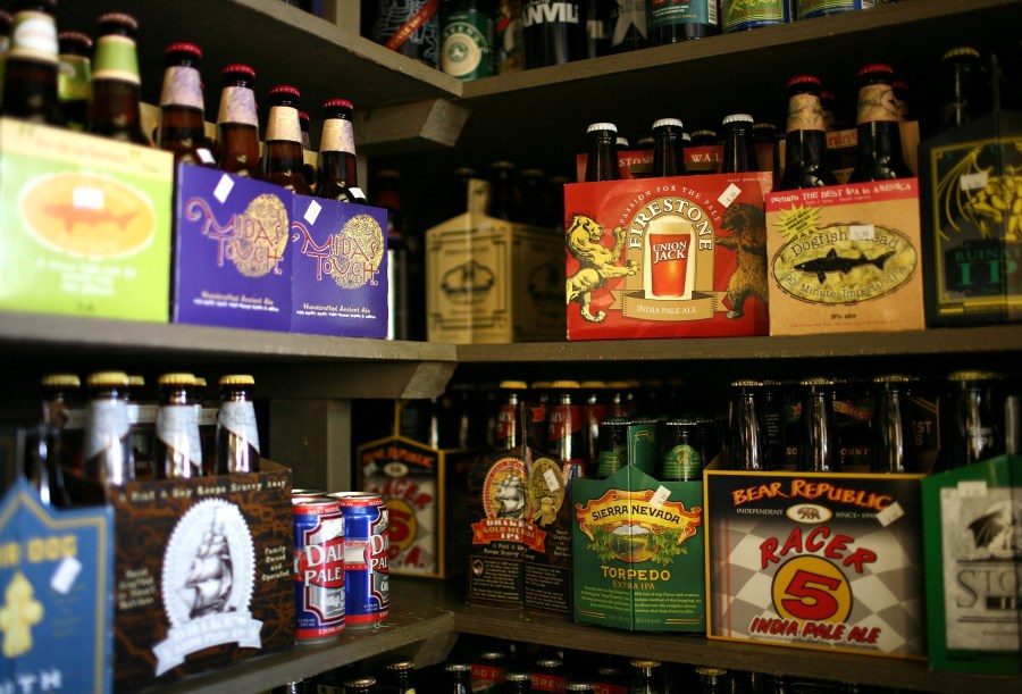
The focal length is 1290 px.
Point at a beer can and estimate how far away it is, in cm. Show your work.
Position in the image: (318, 570)
Opposite edges: (318, 499), (319, 642)
Span in the image = √((319 − 318)² + (642 − 499)²) = 143 px
Real span ≈ 12.1 cm
Distance = focal length × real span ÷ span in the image = 1290 × 12.1 ÷ 143 = 109.2 cm
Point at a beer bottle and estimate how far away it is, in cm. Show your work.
Position in the image: (116, 81)
Opposite edges: (114, 13), (119, 140)
Span in the image = √((119 − 114)² + (140 − 13)²) = 127 px
Real span ≈ 9.4 cm
Distance = focal length × real span ÷ span in the image = 1290 × 9.4 ÷ 127 = 95.5 cm
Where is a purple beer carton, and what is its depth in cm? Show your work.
Position in the image: (231, 251)
Opposite edges: (216, 169), (243, 327)
Span in the image = √((243 − 216)² + (327 − 169)²) = 160 px
Real span ≈ 12.5 cm
Distance = focal length × real span ÷ span in the image = 1290 × 12.5 ÷ 160 = 100.8 cm
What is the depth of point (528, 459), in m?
1.23
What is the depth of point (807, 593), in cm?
108.4
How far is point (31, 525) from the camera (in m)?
0.88
